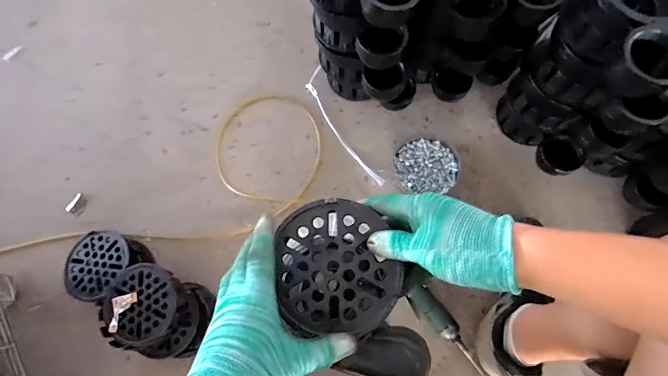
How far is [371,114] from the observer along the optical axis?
0.819 m

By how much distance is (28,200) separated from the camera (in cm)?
77.0

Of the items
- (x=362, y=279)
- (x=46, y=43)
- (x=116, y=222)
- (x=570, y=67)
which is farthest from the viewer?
(x=46, y=43)

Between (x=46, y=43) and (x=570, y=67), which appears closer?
(x=570, y=67)

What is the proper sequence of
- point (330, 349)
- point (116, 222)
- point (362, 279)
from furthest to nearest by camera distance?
point (116, 222) > point (362, 279) > point (330, 349)

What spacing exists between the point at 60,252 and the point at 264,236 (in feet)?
2.086

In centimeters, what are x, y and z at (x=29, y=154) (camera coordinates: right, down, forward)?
(-64.0, -7.1, 78.0)

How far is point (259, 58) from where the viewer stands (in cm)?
88.3

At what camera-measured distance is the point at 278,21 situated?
2.939 ft

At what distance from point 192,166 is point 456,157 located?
21.79 inches

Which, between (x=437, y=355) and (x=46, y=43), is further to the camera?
(x=46, y=43)

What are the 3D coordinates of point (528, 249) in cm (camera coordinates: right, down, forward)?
(15.0, 4.7, 28.5)

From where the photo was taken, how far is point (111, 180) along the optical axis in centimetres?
79.3

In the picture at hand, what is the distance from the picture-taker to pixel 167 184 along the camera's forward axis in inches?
31.09

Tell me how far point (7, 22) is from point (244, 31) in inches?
22.46

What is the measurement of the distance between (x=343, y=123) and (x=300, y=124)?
0.310 feet

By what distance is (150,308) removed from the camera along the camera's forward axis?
2.089ft

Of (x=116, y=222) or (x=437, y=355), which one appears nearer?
(x=437, y=355)

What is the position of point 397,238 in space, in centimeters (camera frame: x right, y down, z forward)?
(5.9, 4.7, 34.8)

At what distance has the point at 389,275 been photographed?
1.187 feet

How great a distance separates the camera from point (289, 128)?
2.652 ft

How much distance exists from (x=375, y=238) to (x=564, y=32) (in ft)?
1.402

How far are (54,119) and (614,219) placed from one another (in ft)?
3.885
